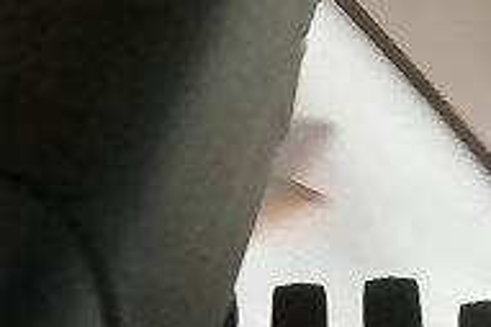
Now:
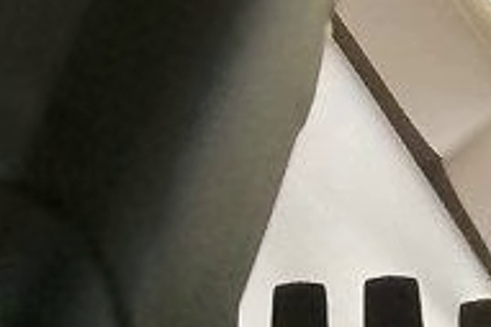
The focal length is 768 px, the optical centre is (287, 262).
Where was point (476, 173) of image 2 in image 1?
out of view
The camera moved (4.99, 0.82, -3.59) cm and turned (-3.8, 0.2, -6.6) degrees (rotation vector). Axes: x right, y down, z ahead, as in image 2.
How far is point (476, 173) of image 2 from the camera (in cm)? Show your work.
In image 1: out of view, so can't triangulate
Depth by eye ≈ 46.8 cm
